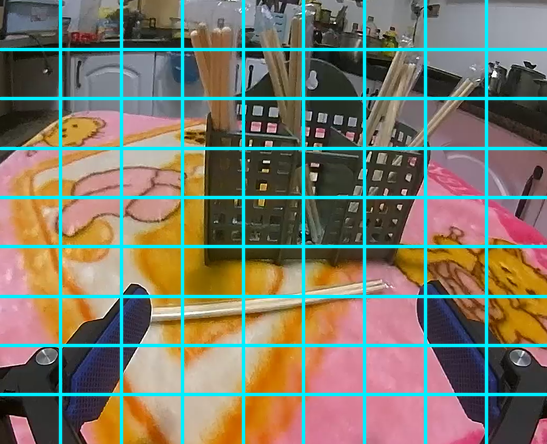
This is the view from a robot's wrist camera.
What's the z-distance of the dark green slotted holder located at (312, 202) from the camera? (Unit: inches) 10.5 inches
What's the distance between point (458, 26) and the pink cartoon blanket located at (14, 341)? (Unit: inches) 72.2 inches
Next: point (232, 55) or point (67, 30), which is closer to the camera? point (232, 55)
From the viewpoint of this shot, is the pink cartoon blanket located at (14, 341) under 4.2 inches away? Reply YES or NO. NO
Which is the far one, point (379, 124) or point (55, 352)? point (379, 124)
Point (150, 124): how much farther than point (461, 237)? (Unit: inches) 9.9 inches
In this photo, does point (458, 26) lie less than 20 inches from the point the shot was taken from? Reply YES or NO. NO
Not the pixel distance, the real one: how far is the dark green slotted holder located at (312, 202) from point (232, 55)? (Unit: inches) 5.4 inches
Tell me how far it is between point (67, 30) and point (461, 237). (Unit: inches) 69.3 inches
